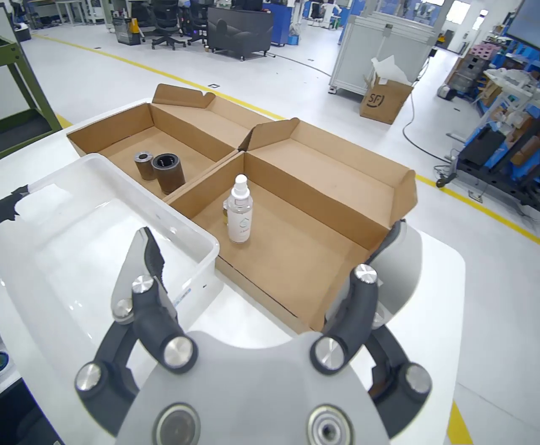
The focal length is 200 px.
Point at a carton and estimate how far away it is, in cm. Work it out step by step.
Position in the image: (386, 100)
Endpoints: (366, 94), (402, 106)
Span in pixels = √((402 − 366)² + (106 − 94)²) = 38 px
Physical span ≈ 38.1 cm
Distance from the camera = focal length × physical span / span in pixels = 200 × 38.1 / 38 = 200.5 cm
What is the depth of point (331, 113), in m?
2.098
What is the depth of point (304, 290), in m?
0.325
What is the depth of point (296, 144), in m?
0.547
